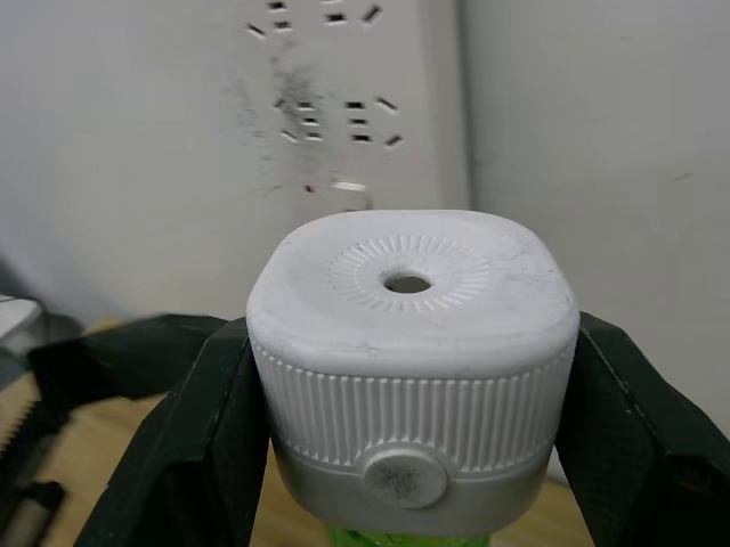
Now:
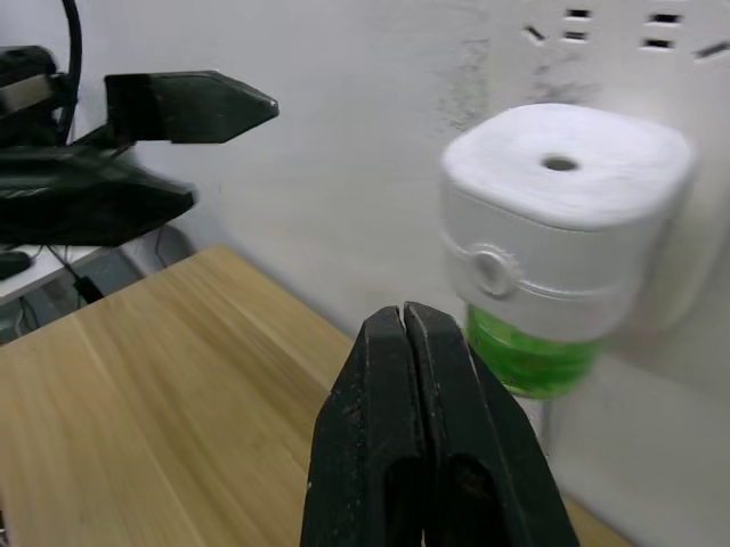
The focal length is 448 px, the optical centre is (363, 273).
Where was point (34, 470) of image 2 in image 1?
out of view
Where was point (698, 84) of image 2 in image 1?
[408, 40]
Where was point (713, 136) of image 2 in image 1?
[436, 82]
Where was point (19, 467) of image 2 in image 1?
out of view
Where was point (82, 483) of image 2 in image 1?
out of view
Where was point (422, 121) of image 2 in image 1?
[236, 138]
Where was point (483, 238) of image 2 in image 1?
moved
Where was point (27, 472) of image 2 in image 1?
out of view
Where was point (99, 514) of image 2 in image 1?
out of view
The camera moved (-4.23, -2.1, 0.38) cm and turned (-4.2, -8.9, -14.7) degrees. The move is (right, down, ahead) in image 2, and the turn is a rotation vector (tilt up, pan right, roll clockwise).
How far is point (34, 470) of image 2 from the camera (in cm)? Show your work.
In image 1: out of view, so can't triangulate
Depth ≈ 35.5 cm
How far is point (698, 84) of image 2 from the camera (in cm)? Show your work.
In image 1: (408, 40)
Lens distortion: too large to triangulate
Depth ≈ 12.8 cm
